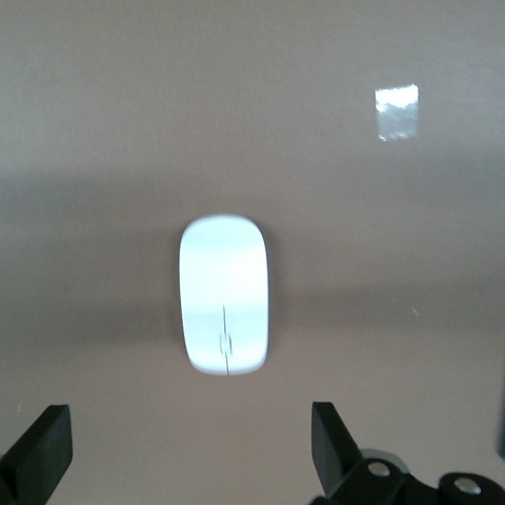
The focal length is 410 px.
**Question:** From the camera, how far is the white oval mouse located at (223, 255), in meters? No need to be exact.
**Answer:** 0.27 meters

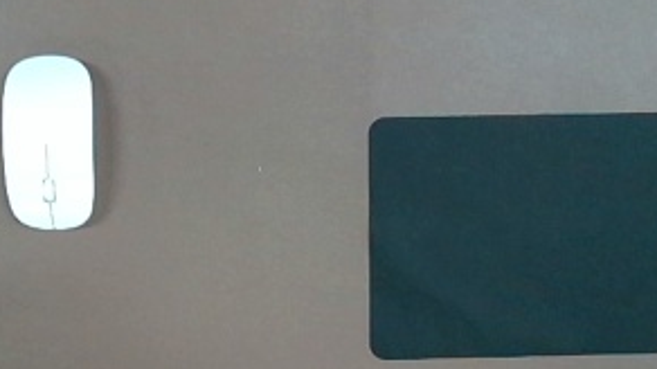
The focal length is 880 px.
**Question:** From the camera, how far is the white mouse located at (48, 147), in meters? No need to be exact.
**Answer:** 0.56 meters

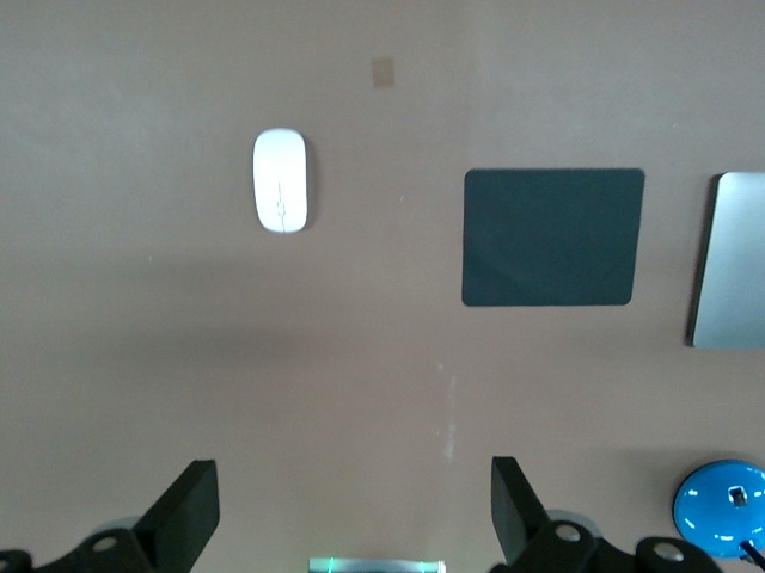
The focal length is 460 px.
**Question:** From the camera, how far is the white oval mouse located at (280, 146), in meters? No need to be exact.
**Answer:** 0.51 meters

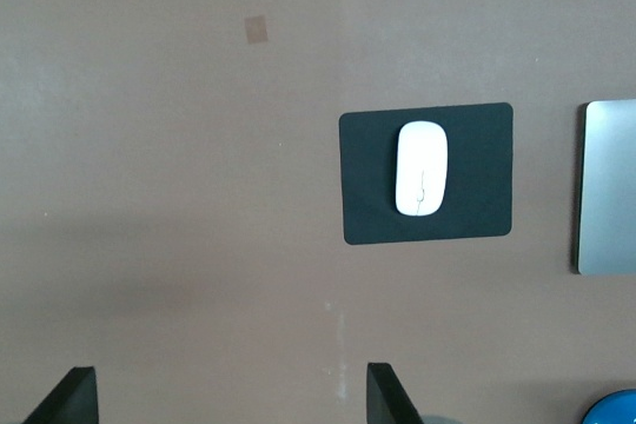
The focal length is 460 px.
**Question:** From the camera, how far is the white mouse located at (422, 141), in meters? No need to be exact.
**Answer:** 0.53 meters

